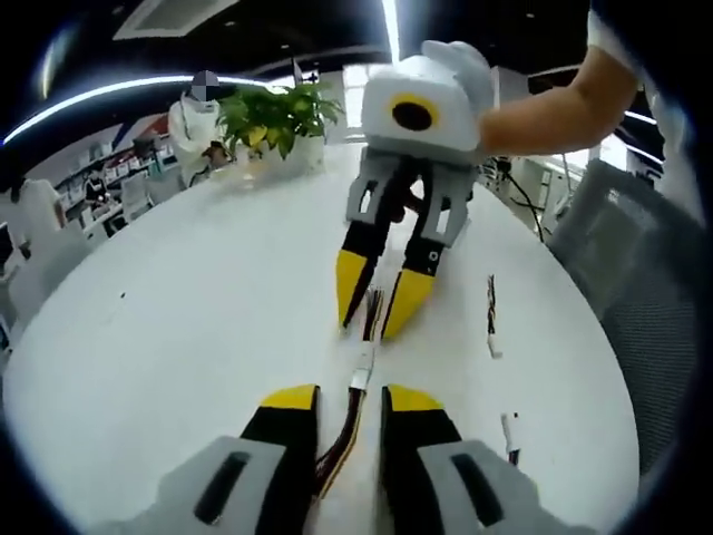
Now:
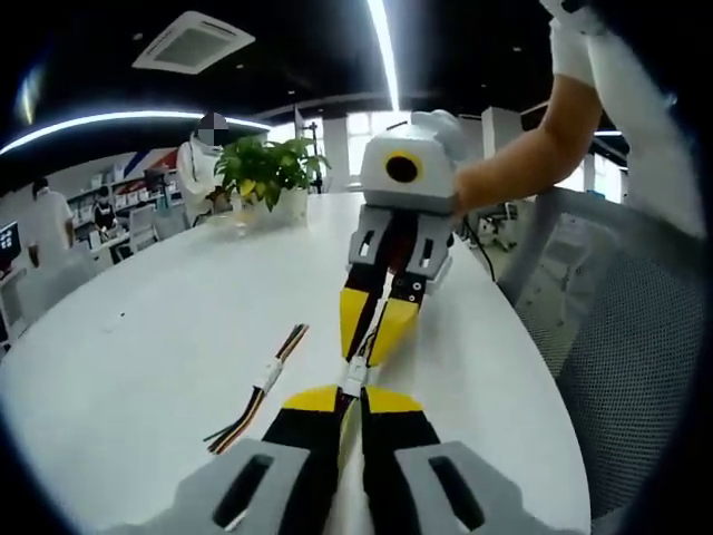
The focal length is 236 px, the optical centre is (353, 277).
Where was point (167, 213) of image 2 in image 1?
[161, 178]
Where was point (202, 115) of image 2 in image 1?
[190, 77]
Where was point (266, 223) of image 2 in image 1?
[278, 174]
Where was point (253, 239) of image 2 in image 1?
[263, 192]
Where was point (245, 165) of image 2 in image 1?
[253, 112]
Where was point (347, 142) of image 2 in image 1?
[343, 94]
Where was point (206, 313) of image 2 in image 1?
[233, 283]
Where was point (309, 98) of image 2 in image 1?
[303, 52]
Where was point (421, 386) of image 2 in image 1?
[524, 357]
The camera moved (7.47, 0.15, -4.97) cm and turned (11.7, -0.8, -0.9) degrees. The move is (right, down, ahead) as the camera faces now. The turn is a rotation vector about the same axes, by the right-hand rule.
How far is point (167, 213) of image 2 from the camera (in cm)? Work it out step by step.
In image 1: (161, 178)
Lens distortion: too large to triangulate
Estimated depth ≈ 206.9 cm
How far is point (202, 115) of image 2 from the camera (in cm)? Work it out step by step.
In image 1: (190, 77)
Lens distortion: too large to triangulate
Estimated depth ≈ 307.9 cm
